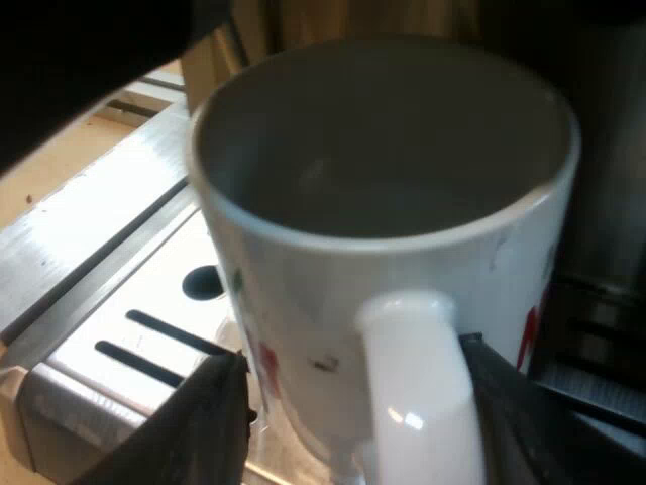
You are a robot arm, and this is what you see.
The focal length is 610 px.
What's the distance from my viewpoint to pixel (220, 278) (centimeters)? 24.6 cm
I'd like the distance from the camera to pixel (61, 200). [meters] 0.294 m
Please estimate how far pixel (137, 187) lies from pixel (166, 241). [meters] 0.050 m
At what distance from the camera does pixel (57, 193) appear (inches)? 11.7 in
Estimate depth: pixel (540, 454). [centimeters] 7.9 cm
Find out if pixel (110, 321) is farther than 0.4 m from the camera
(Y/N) N
